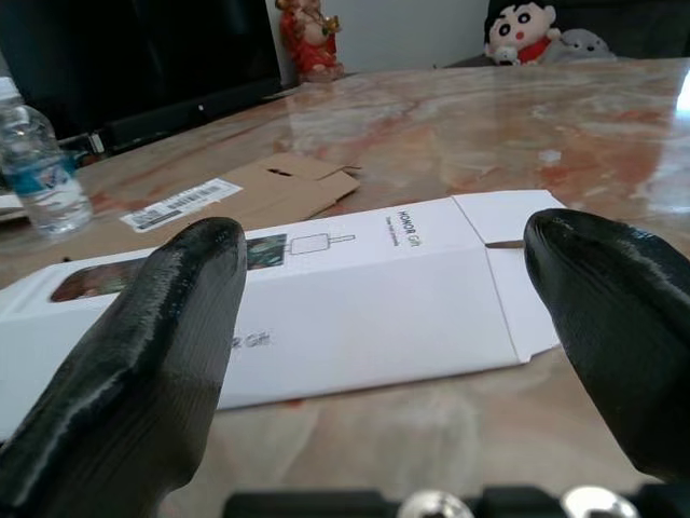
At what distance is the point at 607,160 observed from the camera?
0.358 metres

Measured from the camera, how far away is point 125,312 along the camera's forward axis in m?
0.062

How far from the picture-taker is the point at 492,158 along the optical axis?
0.400 meters

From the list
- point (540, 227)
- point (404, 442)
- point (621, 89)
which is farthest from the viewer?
point (621, 89)

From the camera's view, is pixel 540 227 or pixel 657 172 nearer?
pixel 540 227

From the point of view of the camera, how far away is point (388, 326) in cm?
19.5

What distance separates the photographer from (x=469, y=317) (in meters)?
0.193

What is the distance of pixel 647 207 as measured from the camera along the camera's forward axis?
0.281 m

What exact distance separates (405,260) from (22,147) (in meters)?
0.355

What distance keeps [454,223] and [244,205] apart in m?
0.192

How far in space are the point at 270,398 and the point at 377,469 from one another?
57mm

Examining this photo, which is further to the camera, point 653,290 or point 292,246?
point 292,246

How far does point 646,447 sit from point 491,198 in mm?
201

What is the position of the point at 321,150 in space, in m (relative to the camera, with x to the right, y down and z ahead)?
(-0.022, -0.116, 0.504)

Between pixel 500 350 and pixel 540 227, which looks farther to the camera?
pixel 500 350

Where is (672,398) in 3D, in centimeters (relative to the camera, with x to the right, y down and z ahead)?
(4.7, 2.1, 6.1)

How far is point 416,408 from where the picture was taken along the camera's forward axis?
0.174 metres

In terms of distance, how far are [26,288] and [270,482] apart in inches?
7.34

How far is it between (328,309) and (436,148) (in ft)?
0.980

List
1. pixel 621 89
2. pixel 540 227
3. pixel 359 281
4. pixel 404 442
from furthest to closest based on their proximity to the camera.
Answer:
pixel 621 89 → pixel 359 281 → pixel 404 442 → pixel 540 227

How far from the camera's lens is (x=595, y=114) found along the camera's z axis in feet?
1.543

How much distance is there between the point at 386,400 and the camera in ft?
0.590

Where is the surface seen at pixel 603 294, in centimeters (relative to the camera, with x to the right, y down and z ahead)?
(4.4, 0.7, 7.3)
